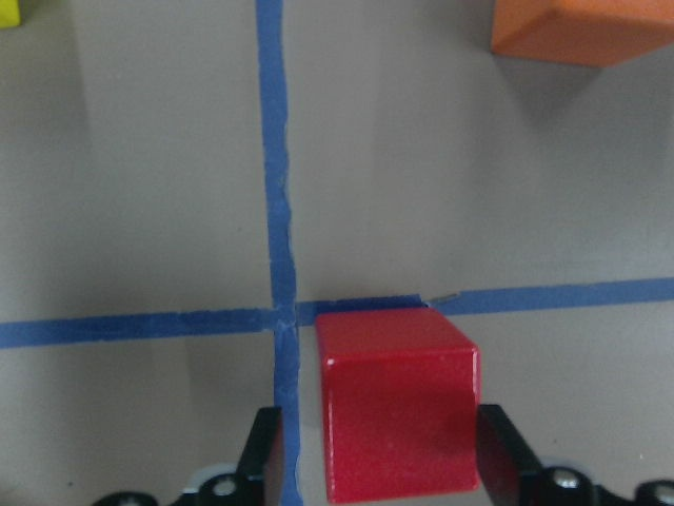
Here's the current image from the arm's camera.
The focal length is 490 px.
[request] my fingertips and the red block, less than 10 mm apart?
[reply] No
